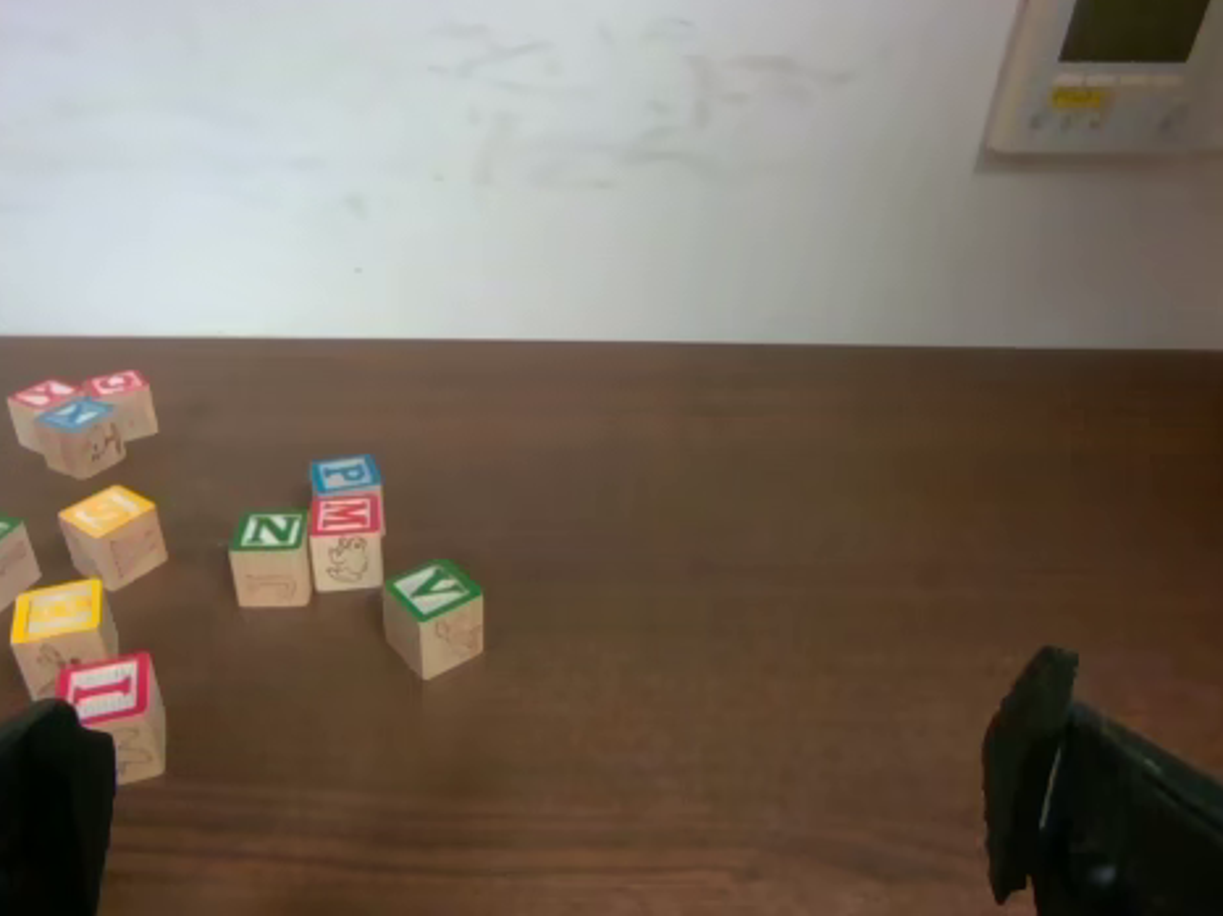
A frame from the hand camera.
Tell me: right or left, which way does the blue-lettered cube at <77, 431> have to move to be centred across the width of the photo?
Right.

Based on the photo, is the blue-lettered cube at <77, 431> too wide to grip with fingers that open to 70 millimeters?
No.

